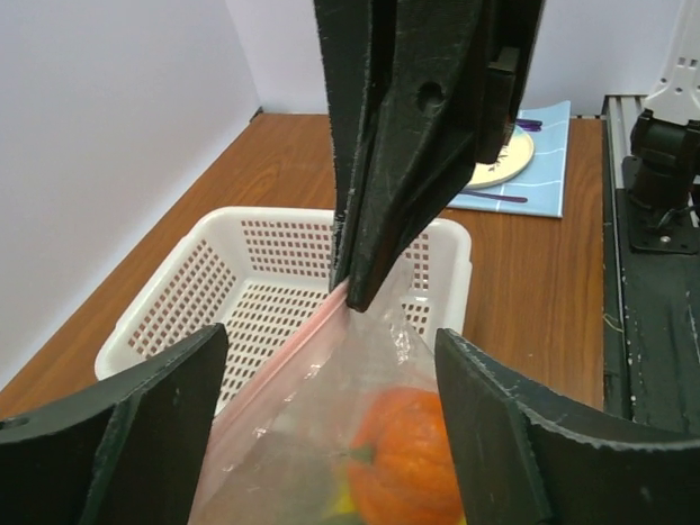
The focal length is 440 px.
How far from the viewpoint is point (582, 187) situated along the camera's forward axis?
0.640m

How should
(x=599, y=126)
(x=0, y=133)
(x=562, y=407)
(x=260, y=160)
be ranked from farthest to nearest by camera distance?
(x=260, y=160) > (x=599, y=126) > (x=0, y=133) > (x=562, y=407)

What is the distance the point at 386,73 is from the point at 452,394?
3.84 inches

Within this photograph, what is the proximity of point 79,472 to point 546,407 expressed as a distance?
0.081m

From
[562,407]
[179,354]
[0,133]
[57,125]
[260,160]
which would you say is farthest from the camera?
[260,160]

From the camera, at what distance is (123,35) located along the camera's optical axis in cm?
68.7

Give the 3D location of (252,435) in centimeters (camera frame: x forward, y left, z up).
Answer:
(13.9, 3.1, -5.5)

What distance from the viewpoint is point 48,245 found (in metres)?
0.619

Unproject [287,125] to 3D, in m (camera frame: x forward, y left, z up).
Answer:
(0.946, 0.135, 0.296)

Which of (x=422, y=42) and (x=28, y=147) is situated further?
(x=28, y=147)

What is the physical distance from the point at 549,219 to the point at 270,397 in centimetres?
56.2

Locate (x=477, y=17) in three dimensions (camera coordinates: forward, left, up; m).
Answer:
(0.113, -0.033, 0.064)

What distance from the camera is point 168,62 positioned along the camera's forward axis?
2.535 ft

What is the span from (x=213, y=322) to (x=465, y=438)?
50.6 centimetres

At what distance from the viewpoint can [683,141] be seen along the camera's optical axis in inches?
18.68

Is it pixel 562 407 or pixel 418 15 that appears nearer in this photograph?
pixel 562 407

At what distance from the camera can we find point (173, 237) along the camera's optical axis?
0.738 metres

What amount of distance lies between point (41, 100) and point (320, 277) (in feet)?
1.457

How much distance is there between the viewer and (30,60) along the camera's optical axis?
0.569 metres

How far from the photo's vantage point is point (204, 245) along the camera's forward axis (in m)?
0.567

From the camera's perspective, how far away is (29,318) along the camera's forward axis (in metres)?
0.607

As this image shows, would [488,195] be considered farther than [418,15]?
Yes

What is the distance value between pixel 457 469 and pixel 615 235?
55.6 cm
